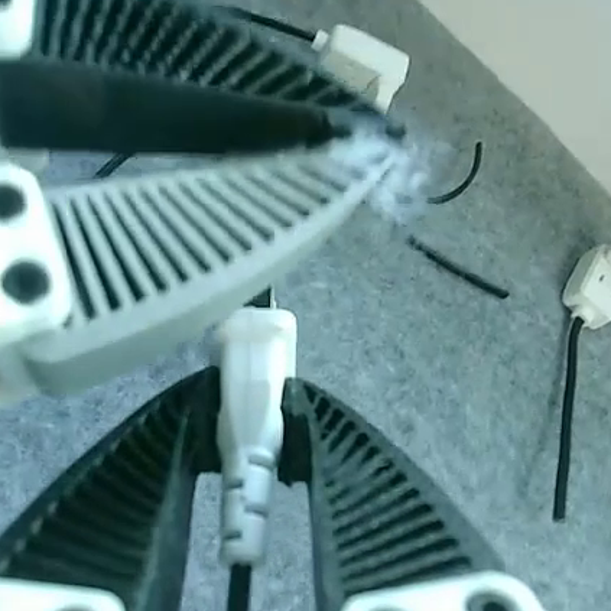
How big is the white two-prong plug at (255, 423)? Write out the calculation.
Actual span ≈ 4.3 cm
Edges: (253, 564), (257, 310)
Span in pixels = √((257 - 253)² + (564 - 310)²) = 254 px
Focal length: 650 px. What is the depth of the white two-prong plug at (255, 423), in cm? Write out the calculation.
Distance = focal length × actual span / span in pixels = 650 × 4.3 / 254 = 11.0 cm
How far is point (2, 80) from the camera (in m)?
0.090
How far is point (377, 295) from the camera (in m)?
0.343
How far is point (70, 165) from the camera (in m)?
0.305
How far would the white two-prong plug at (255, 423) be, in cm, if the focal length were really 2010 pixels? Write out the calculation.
Distance = focal length × actual span / span in pixels = 2010 × 4.3 / 254 = 34.0 cm
